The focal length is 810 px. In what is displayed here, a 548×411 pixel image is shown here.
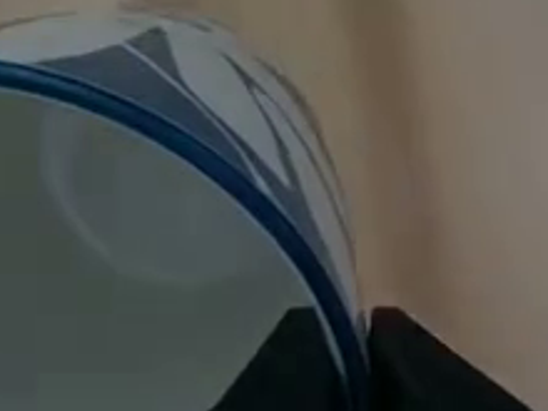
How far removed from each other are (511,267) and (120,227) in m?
0.254

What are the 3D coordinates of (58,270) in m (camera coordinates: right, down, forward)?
(-0.039, 0.012, 0.148)

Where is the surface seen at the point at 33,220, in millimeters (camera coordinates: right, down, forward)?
(-43, 3, 145)

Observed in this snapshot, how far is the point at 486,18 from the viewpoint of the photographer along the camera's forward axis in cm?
38.8

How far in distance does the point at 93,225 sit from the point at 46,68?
0.255 feet

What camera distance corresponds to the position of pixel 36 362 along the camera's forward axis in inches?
5.41

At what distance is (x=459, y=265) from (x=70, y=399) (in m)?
0.269

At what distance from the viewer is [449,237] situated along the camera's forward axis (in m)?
0.379

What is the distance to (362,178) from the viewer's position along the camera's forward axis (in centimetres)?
39.6

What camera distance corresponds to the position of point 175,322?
0.152 metres

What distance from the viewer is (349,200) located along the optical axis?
1.295ft

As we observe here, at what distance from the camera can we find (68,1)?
0.940ft

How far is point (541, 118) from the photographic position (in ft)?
1.224

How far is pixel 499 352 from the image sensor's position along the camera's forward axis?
36.5cm

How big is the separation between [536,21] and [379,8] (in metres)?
0.076

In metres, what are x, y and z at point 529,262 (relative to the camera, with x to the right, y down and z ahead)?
(0.116, 0.026, 0.366)
